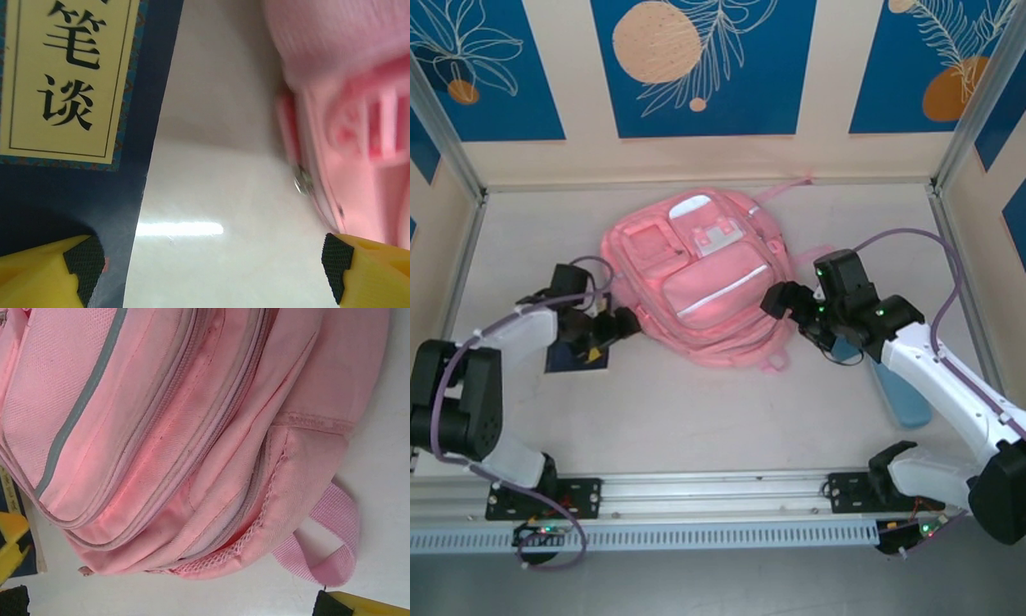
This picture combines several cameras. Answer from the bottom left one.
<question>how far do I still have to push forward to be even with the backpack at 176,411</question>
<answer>12.2 cm</answer>
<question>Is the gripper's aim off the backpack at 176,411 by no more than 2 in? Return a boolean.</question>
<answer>true</answer>
